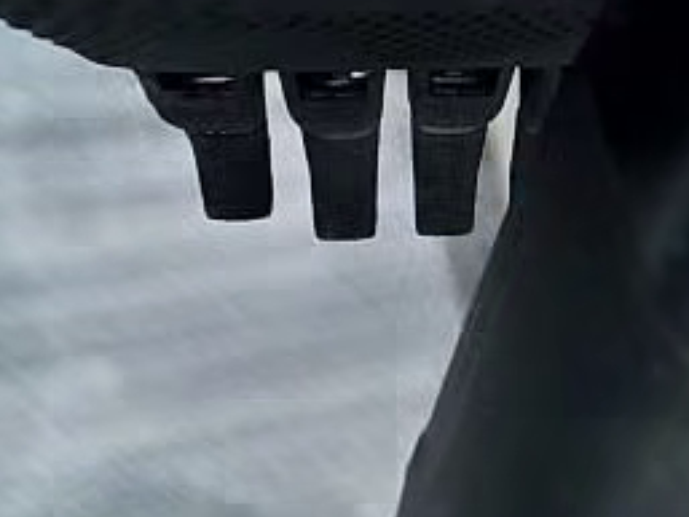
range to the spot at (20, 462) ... 62.7 cm
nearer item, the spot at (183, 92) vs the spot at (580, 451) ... the spot at (580, 451)
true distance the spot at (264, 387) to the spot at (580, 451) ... 58.6 cm
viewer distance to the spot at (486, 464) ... 8.3 cm
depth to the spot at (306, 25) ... 7.7 cm
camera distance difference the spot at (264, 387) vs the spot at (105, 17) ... 57.4 cm
